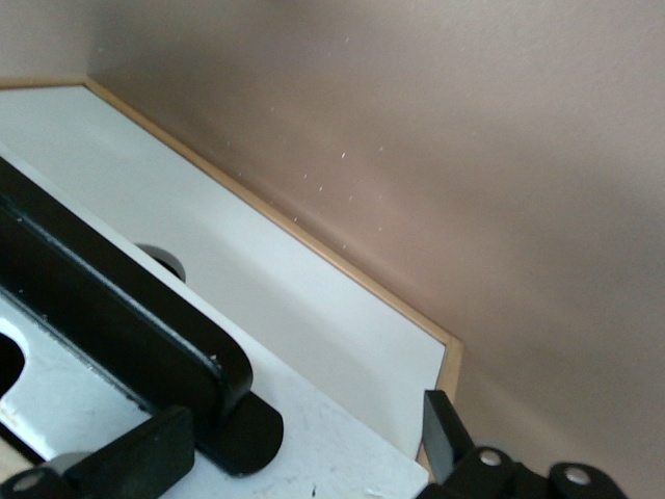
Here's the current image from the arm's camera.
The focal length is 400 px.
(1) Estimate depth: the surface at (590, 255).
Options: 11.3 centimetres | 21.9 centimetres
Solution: 21.9 centimetres
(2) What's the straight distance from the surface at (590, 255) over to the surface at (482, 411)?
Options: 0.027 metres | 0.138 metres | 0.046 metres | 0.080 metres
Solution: 0.138 metres
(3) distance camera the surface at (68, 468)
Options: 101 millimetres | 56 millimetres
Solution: 101 millimetres
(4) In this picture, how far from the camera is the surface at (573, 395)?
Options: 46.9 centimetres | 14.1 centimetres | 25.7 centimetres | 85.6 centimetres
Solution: 25.7 centimetres
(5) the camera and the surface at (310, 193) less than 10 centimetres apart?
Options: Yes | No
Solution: No
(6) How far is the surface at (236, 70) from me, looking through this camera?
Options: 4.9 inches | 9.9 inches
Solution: 9.9 inches
